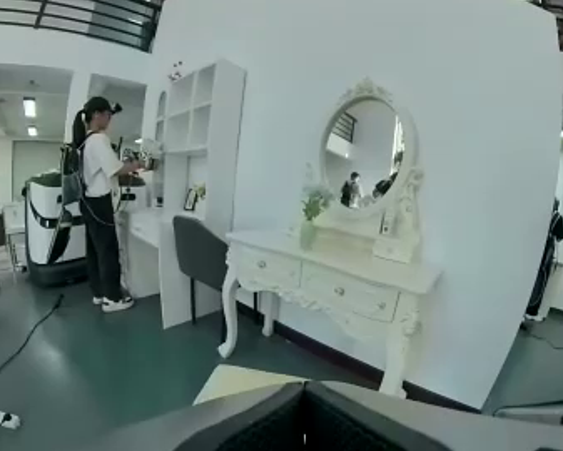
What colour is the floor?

The floor is dark green.

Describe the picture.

A wide-angle view of a room with an ornate white dressing table and oval mirror against a white wall, while a person in a cap stands at a white shelved desk on the left.

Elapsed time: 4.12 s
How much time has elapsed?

4.12 seconds

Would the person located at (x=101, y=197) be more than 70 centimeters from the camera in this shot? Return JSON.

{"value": true}

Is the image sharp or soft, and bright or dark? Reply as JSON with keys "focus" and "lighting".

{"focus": "soft", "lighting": "bright"}

